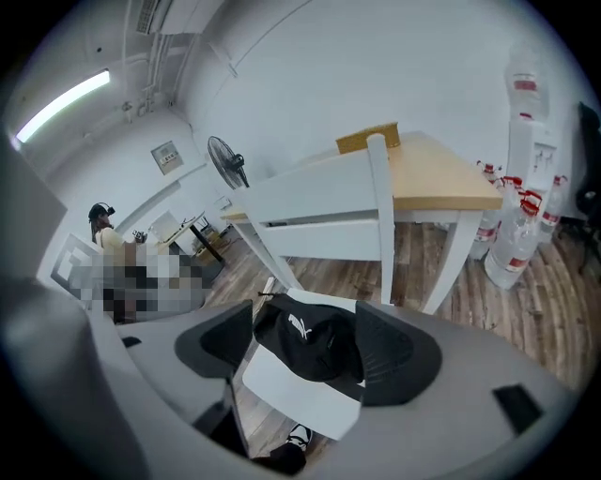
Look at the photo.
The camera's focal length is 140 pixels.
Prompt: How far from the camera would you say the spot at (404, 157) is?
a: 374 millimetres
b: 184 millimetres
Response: a

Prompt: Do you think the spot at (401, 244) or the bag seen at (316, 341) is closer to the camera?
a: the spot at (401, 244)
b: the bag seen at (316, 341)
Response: b

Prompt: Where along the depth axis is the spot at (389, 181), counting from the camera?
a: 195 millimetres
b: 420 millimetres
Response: a

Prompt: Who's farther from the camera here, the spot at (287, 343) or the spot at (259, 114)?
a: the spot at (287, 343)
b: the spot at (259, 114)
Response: b

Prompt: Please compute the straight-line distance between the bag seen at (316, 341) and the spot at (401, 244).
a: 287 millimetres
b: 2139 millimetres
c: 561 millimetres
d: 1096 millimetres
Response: d

